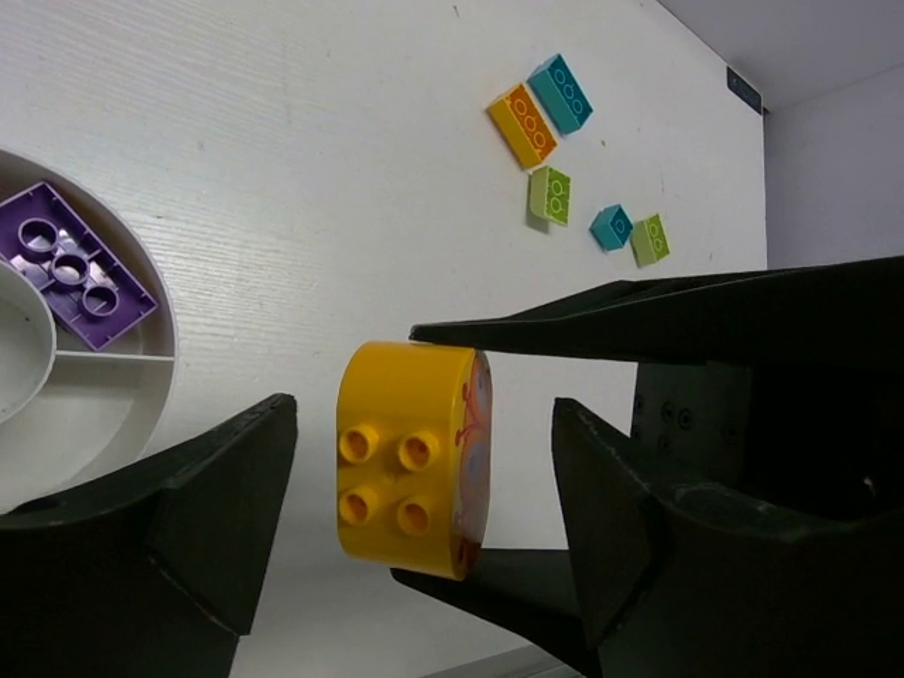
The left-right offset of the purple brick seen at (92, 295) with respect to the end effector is 14.1 cm to the left.
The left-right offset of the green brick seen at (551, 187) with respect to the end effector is 10.0 cm to the right.
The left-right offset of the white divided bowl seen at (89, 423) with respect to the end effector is 17.0 cm to the left.
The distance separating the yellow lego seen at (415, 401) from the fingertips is 1.4 cm.
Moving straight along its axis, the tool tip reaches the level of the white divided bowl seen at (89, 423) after 6.0 cm.
